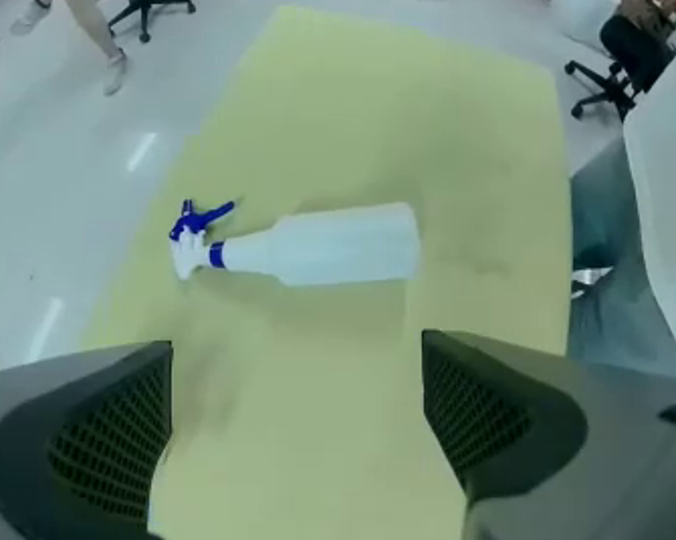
Along the camera's viewing axis, the bottle located at [309, 248] is thirty-two centimetres out.
From the lens, point [442, 73] is about forty-seven centimetres away.
The nearer to the camera, of point [364, 454] and point [65, 21], is point [364, 454].
The distance from the camera to point [426, 226] is forty centimetres.
The camera depth at point [65, 200] is one hundred thirteen centimetres.
